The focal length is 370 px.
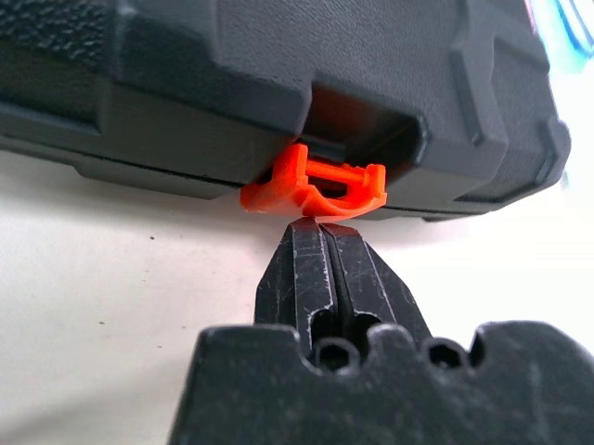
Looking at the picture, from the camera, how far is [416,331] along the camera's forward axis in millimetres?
61

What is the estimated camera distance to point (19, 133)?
0.071 m

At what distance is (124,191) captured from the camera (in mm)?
104

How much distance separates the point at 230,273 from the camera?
0.115 metres

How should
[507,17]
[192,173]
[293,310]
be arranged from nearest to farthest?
[293,310] → [192,173] → [507,17]

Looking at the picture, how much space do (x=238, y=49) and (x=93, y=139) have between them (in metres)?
0.033

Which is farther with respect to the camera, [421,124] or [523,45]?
[523,45]

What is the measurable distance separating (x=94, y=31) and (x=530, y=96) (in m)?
0.137

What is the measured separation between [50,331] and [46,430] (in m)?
0.022

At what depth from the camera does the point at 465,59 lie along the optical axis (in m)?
0.104

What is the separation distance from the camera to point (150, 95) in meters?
0.064

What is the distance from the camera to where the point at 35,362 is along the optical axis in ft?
0.281

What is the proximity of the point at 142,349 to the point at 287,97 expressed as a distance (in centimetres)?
7.4

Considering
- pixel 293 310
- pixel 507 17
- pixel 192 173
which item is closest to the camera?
pixel 293 310

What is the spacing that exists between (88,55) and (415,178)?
0.253ft

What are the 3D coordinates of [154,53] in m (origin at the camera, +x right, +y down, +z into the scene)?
(-0.023, -0.028, 0.060)

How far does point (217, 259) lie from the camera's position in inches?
4.50

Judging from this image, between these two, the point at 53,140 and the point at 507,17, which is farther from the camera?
the point at 507,17

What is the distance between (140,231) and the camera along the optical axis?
10.5cm

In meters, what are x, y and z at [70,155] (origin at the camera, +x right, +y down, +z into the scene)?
(-0.047, -0.014, 0.078)

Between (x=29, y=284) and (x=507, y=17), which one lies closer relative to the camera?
(x=29, y=284)

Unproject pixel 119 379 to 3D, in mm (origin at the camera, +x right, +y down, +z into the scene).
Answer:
(-44, 40, 93)

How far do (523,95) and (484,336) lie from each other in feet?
0.362
